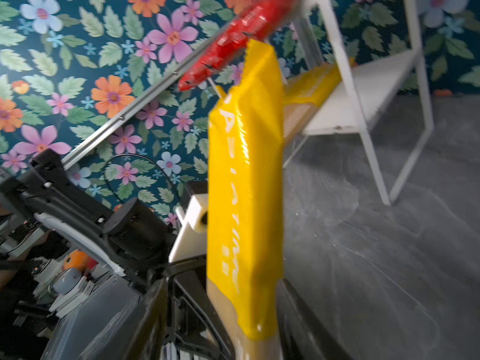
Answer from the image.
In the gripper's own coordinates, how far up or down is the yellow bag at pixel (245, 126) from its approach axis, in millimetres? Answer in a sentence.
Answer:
For the arm to point straight at the yellow bag at pixel (245, 126), its up/down shift in the end effector's frame is 61 millimetres up.
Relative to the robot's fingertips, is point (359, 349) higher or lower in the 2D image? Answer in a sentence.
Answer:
In the 2D image, point (359, 349) appears lower than the robot's fingertips.
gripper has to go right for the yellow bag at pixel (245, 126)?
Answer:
Yes.
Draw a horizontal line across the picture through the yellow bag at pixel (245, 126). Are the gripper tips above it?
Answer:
No.
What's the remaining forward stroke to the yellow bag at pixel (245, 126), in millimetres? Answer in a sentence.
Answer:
The forward offset of the yellow bag at pixel (245, 126) from the gripper's fingertips along the approach axis is 43 millimetres.
